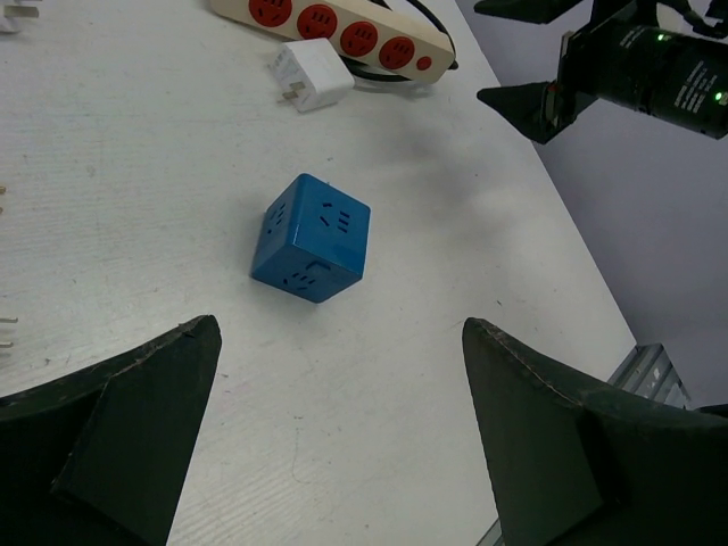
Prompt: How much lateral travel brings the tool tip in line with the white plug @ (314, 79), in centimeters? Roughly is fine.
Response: For the white plug @ (314, 79): 3 cm left.

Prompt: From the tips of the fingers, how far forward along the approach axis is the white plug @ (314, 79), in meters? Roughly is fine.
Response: 0.29 m ahead.

